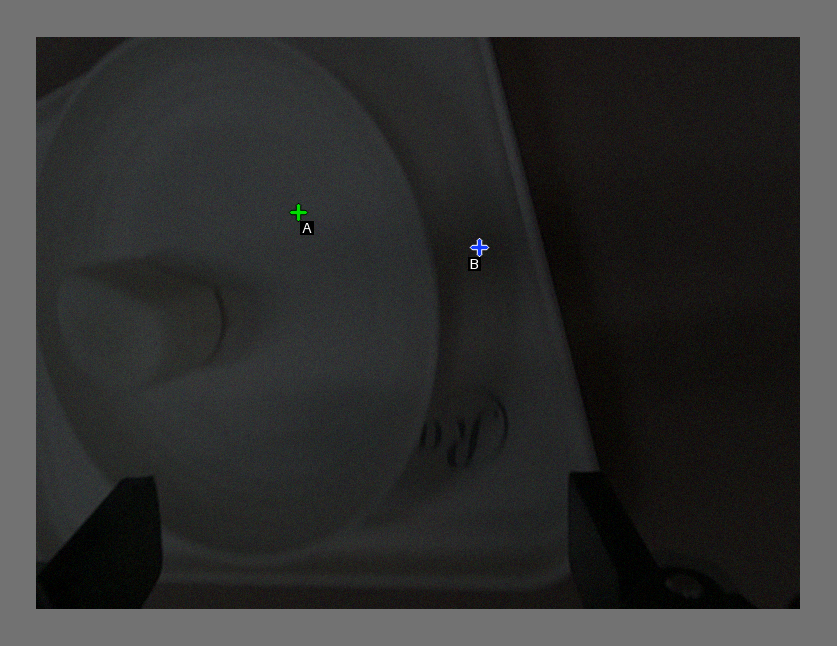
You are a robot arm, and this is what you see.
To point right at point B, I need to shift 3 centimetres right and 5 centimetres up.
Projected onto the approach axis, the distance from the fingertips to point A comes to 11 centimetres.
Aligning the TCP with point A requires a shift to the left.
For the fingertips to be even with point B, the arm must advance 7 centimetres.
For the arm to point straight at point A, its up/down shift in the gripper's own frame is 6 centimetres up.
